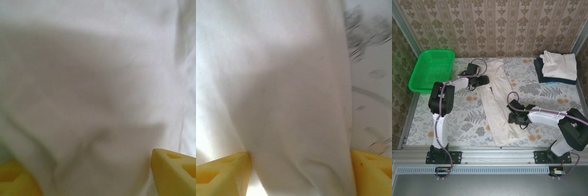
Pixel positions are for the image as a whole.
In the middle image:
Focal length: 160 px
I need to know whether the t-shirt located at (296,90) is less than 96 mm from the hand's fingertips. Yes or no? yes
